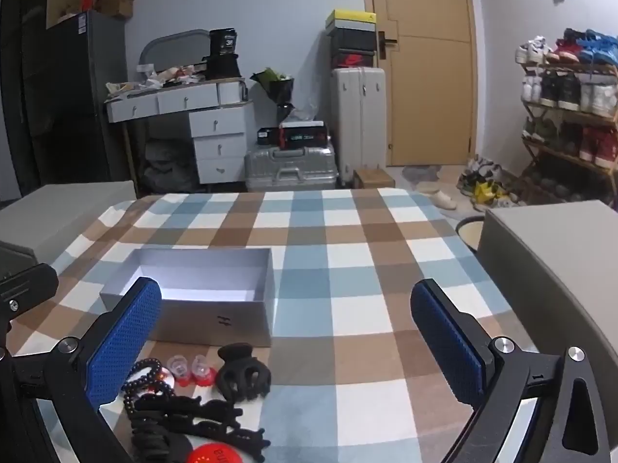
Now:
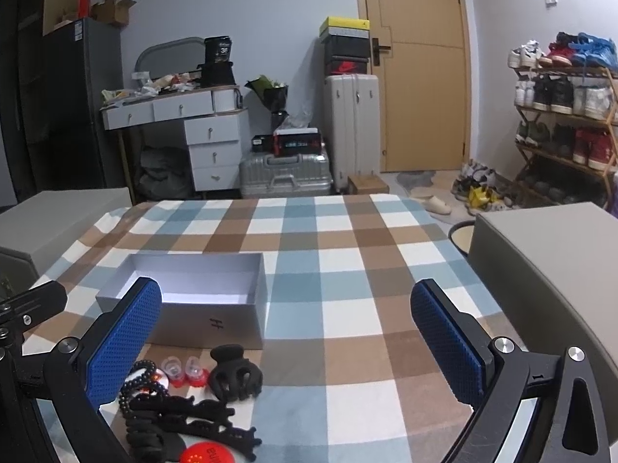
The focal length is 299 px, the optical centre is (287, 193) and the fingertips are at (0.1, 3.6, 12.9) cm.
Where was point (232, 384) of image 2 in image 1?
[240, 384]
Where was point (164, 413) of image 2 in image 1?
[170, 413]
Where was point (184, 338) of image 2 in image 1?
[190, 336]
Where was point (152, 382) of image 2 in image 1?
[158, 382]
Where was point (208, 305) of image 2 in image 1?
[215, 302]
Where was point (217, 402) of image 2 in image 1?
[225, 402]
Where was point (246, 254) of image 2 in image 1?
[253, 249]
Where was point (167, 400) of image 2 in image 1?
[173, 400]
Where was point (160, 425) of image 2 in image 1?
[166, 425]
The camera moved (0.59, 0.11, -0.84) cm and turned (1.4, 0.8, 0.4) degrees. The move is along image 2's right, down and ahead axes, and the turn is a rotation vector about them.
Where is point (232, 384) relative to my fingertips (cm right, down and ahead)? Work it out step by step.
Match in image 1: (240, 384)
Lens distortion: too large to triangulate
Estimated depth ≈ 21.2 cm
Right of the camera ≈ -4.7 cm
Down from the camera ≈ 16.1 cm
Offset = (right, down, depth) − fingertips = (-4.7, 16.1, 21.2) − (0.1, 3.6, 12.9) = (-4.8, 12.5, 8.3) cm
Would the fingertips close on that exact spot? no
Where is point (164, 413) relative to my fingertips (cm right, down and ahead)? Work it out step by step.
Match in image 1: (170, 413)
Lens distortion: too large to triangulate
Estimated depth ≈ 18.8 cm
Right of the camera ≈ -10.6 cm
Down from the camera ≈ 18.8 cm
Offset = (right, down, depth) − fingertips = (-10.6, 18.8, 18.8) − (0.1, 3.6, 12.9) = (-10.7, 15.2, 5.9) cm
Would the fingertips close on that exact spot? no
